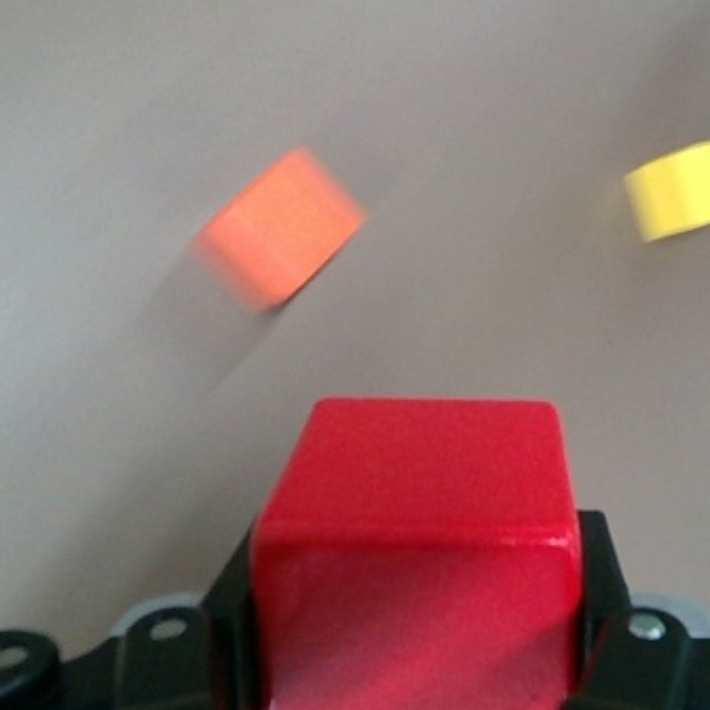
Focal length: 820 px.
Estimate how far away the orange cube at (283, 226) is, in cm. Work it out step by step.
Real span ≈ 7.0 cm
Edge pixels: (228, 278), (334, 181)
Apparent span = √((334 - 228)² + (278 - 181)²) = 144 px
Depth = focal length · real span / apparent span = 820 · 7.0 / 144 = 39.9 cm
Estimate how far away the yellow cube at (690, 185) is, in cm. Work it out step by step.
Real span ≈ 5.2 cm
Edge pixels: (679, 150), (704, 224)
Apparent span = √((704 - 679)² + (224 - 150)²) = 78 px
Depth = focal length · real span / apparent span = 820 · 5.2 / 78 = 54.7 cm
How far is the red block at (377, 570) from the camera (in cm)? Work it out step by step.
Real span ≈ 4.7 cm
Edge pixels: (252, 570), (580, 570)
Apparent span = 580 - 252 = 328 px
Depth = focal length · real span / apparent span = 820 · 4.7 / 328 = 11.8 cm
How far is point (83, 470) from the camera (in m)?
0.367
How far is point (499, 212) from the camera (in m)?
0.510
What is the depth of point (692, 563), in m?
0.529
